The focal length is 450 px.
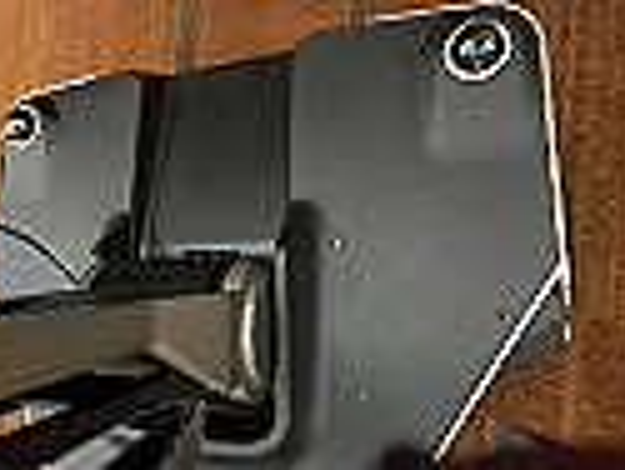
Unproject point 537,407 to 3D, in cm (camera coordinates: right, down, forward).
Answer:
(29.9, 23.2, 63.2)

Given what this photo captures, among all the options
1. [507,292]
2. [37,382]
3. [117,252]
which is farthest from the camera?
[117,252]

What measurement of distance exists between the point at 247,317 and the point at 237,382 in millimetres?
49

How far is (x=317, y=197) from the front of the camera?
1.389 ft

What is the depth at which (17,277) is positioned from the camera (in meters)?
0.53

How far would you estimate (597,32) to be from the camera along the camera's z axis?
63.9 centimetres

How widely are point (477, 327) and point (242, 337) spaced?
0.624ft

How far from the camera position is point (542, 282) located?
37.0 cm

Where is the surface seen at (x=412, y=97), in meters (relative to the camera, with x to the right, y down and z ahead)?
(0.089, -0.125, 0.417)

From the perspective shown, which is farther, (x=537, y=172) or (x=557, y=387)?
(x=557, y=387)

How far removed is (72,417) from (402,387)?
25.5 cm

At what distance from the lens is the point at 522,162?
389 millimetres

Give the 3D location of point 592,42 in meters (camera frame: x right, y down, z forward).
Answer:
(0.374, -0.260, 0.640)

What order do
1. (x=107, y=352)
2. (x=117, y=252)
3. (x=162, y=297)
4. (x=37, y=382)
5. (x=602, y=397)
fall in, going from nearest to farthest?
(x=37, y=382)
(x=107, y=352)
(x=162, y=297)
(x=117, y=252)
(x=602, y=397)

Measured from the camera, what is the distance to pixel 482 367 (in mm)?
372

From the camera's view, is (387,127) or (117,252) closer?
(387,127)

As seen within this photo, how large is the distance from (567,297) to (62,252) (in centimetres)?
51.5

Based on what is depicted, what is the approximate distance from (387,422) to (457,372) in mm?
70

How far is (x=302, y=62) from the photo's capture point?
1.482 feet

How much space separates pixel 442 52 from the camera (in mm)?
414

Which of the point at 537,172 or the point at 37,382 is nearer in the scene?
the point at 37,382

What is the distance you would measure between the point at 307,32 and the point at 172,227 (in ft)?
1.41

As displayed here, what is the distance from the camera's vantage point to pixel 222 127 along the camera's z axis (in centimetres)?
50.5
